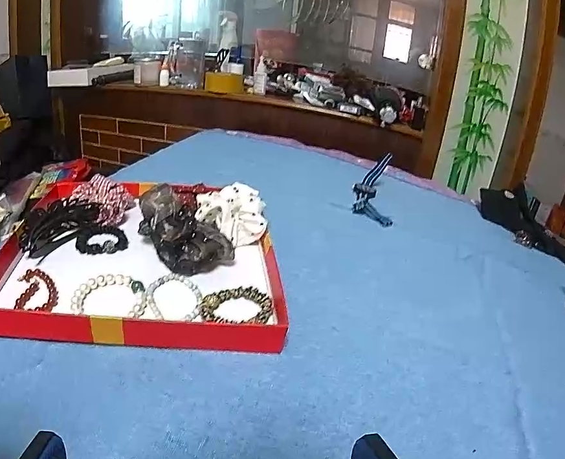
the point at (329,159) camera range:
86cm
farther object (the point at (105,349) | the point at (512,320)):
the point at (512,320)
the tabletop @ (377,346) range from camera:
34cm
